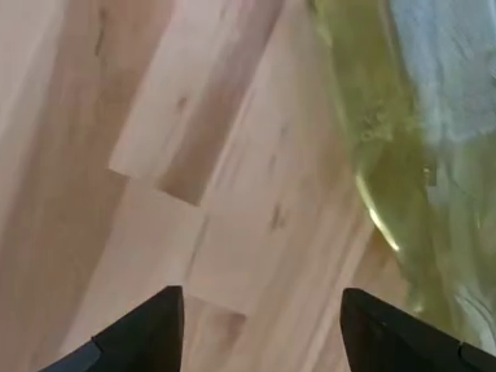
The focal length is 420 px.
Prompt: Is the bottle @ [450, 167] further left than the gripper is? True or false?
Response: false

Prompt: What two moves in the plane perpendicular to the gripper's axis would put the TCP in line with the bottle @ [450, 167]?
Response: 73 millimeters to the right and 26 millimeters up

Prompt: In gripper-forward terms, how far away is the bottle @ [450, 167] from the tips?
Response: approximately 63 millimeters

